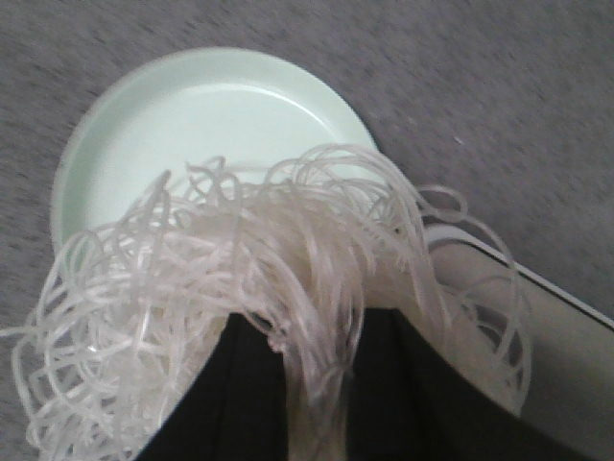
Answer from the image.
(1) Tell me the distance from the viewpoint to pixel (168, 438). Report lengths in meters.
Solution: ~0.071 meters
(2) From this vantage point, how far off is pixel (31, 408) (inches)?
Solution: ~10.0 inches
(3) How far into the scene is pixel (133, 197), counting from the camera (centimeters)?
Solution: ~26.9 centimeters
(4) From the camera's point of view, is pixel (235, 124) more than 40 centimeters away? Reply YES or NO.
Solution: NO
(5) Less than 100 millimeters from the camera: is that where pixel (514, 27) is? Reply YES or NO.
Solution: NO
